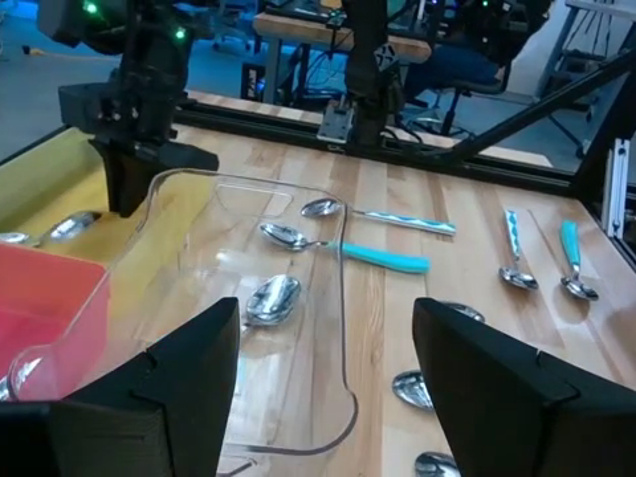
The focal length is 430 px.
what is distance of the spot at x=54, y=72 to the camera
Report lengths in millimeters. A rough figure will do.
Answer: 3218
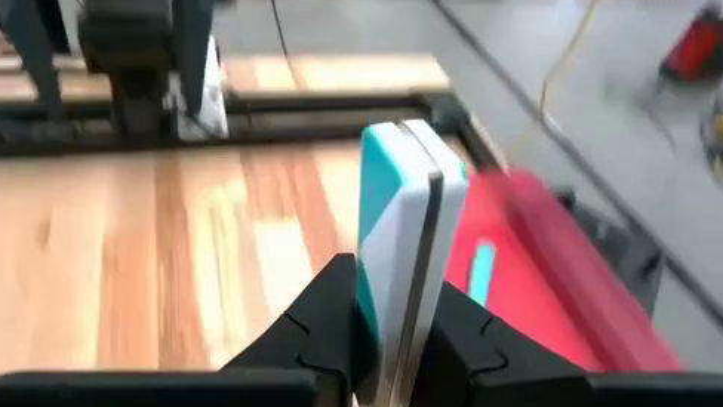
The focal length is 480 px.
what is distance of the spot at x=568, y=299 to the camera
Report lengths in millimeters. A rough figure will do.
Answer: 457
